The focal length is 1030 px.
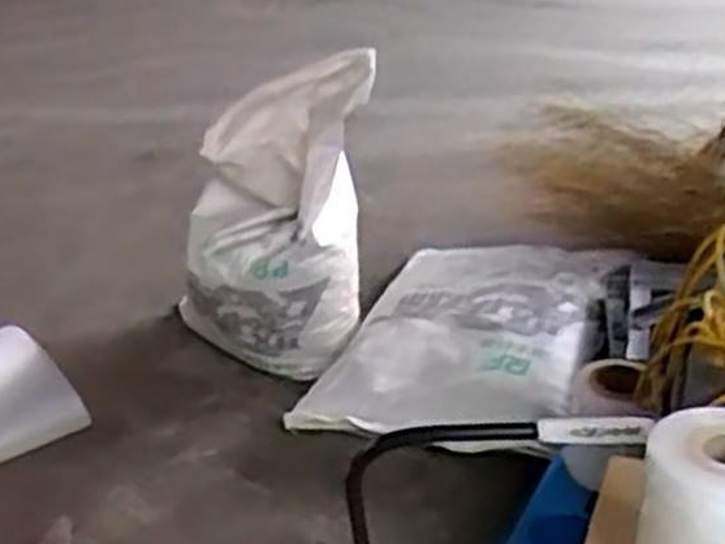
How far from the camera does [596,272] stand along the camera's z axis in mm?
1976

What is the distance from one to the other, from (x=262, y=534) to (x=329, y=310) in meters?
0.445

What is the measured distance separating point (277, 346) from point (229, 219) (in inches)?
10.29

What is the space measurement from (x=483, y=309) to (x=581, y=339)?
0.583ft

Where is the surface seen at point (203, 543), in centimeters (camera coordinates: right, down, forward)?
(-26.3, 45.1, 167.7)

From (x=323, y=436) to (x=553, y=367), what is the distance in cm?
40.9

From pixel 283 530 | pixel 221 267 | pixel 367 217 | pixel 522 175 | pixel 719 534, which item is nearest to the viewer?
pixel 719 534

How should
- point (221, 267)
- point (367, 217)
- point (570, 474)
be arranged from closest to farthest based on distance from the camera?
1. point (570, 474)
2. point (221, 267)
3. point (367, 217)

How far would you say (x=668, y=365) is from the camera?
1257 millimetres

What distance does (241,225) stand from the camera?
74.47 inches

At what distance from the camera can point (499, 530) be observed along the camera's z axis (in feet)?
5.379

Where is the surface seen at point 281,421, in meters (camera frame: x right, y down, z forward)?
(-0.147, 0.273, 1.875)

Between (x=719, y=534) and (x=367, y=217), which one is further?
(x=367, y=217)

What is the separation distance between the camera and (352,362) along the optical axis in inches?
73.20

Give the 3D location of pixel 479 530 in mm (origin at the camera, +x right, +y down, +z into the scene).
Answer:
(186, 412, 1646)

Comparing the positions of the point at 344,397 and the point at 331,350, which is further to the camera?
the point at 331,350

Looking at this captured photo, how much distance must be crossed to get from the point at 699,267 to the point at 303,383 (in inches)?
33.28

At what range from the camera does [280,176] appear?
6.043ft

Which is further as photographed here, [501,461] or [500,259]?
[500,259]

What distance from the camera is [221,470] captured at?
6.027 ft

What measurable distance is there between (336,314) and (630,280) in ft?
1.723

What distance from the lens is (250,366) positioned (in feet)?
6.741

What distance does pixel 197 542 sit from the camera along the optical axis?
1679 mm
